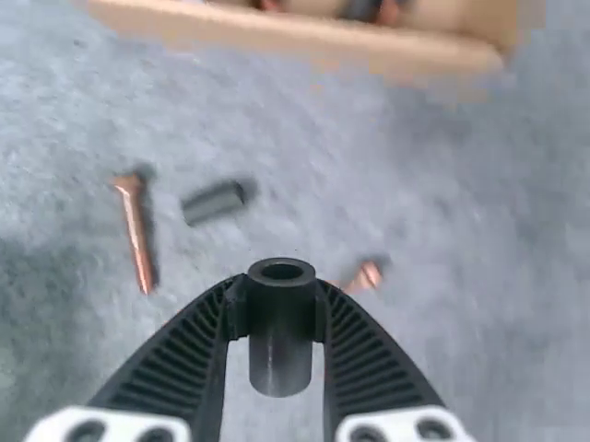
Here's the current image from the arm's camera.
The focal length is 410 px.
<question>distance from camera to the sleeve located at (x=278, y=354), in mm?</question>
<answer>119 millimeters.</answer>
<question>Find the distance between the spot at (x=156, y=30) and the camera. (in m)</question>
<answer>0.216 meters.</answer>
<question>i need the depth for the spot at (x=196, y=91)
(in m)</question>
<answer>0.244 meters.</answer>
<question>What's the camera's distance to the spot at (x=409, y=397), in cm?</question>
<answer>8.2 centimeters.</answer>
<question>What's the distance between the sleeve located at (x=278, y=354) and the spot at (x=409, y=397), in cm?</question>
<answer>4.6 centimeters.</answer>
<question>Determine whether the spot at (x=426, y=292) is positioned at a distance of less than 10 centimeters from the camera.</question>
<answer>No.</answer>
